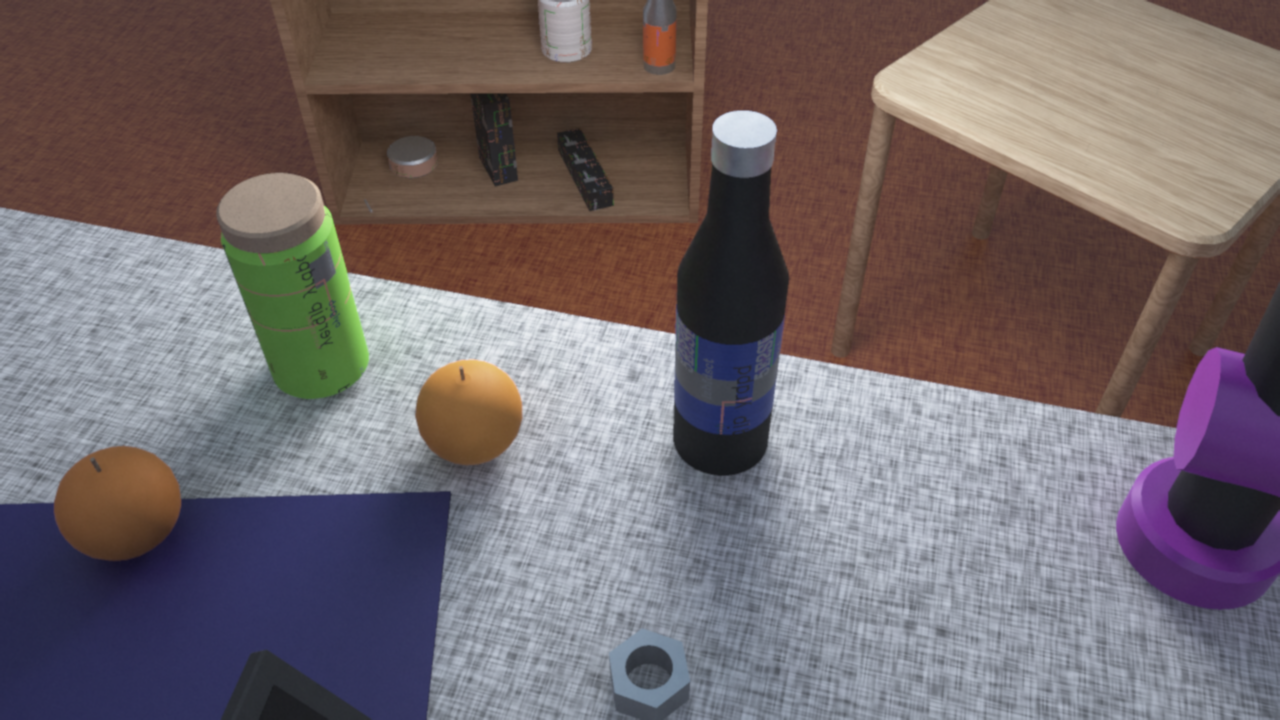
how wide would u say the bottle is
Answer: Around 5.7 centimetres.
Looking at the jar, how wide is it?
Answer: Around 6.2 centimetres.
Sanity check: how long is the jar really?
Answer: Around 14.5 centimetres.
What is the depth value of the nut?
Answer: Around 56.1 centimetres.
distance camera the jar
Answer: Around 62.2 centimetres.
